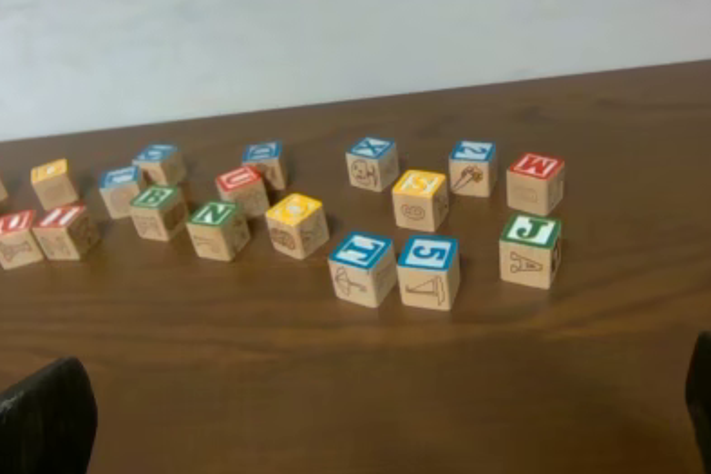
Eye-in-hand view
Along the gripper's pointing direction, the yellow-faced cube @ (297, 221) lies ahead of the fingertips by 27 cm.
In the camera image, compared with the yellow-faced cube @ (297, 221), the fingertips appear lower.
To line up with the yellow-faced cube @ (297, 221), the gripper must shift left.
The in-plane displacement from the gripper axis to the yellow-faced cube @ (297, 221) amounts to 5 cm to the left and 11 cm down.
